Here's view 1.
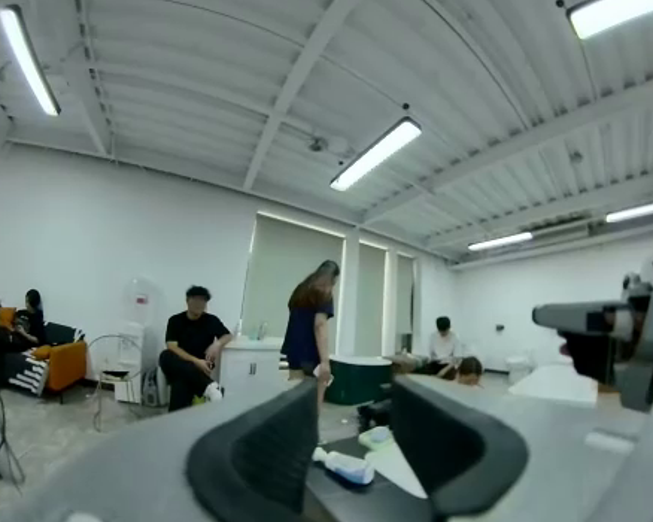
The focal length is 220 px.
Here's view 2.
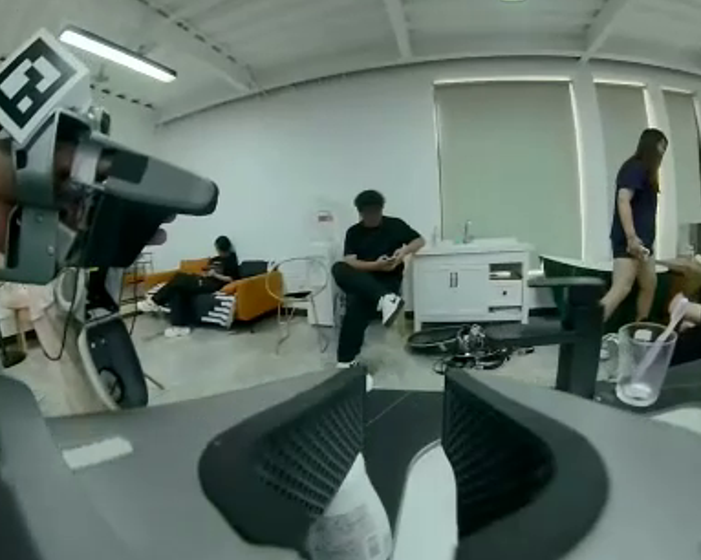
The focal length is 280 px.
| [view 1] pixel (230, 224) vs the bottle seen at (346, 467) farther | pixel (230, 224) |
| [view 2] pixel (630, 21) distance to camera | 104 centimeters |
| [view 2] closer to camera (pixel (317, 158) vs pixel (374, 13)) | pixel (374, 13) |
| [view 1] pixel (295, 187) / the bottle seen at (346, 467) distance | 315 centimeters |
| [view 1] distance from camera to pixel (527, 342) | 338 centimeters |
